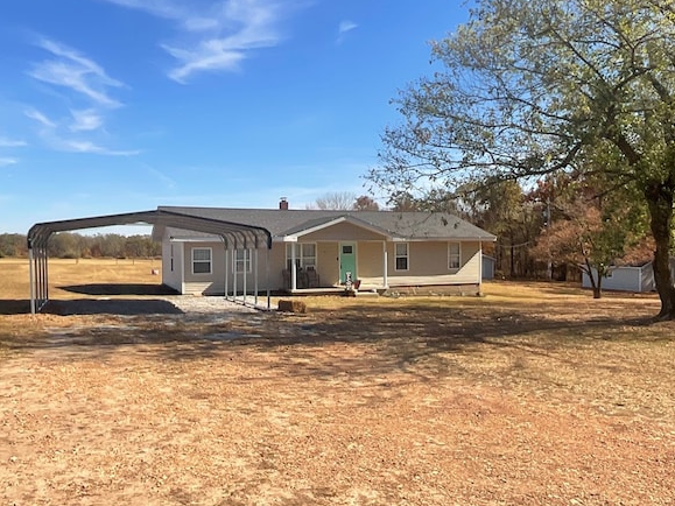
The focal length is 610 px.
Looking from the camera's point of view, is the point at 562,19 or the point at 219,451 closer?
the point at 219,451

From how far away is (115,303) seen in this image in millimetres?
18477

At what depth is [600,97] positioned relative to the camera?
34.8 feet

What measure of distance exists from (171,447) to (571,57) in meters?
10.1

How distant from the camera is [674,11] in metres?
10.2

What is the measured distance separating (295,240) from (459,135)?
1122 cm

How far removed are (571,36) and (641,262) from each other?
27896 millimetres

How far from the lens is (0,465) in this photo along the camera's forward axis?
432cm

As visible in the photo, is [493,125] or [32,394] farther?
[493,125]

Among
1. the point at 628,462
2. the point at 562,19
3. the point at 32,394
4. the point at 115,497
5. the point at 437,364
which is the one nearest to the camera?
the point at 115,497

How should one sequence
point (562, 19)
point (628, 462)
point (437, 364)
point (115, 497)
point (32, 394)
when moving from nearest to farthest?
1. point (115, 497)
2. point (628, 462)
3. point (32, 394)
4. point (437, 364)
5. point (562, 19)

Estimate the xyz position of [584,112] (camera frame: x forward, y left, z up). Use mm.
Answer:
(10765, -4365, 2480)

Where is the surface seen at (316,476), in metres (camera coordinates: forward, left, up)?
(4.22, 0.15, -1.55)

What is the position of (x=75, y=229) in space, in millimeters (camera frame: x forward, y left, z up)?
(16032, 6934, 631)

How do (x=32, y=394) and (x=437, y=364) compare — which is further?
(x=437, y=364)

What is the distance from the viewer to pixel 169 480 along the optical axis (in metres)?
4.08

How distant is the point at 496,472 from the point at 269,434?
6.31 feet

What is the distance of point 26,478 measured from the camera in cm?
408

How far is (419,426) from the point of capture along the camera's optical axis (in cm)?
547

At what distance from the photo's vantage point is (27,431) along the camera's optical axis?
5.14 meters

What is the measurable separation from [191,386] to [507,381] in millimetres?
3805

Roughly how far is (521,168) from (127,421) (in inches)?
369

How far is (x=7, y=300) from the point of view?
773 inches
